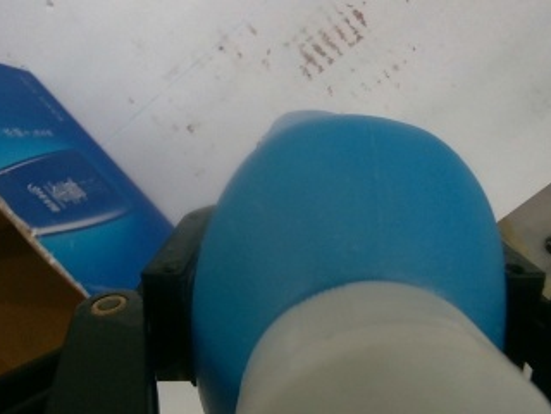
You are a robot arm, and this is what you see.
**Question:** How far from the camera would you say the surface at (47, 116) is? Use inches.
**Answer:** 12.5 inches.

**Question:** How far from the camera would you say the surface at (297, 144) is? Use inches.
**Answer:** 3.2 inches.

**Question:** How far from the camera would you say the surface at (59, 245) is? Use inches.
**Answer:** 8.6 inches.

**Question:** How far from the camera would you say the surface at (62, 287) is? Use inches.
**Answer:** 13.4 inches.

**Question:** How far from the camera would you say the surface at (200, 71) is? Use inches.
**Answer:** 13.7 inches.

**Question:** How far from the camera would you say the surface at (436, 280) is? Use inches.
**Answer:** 2.7 inches.

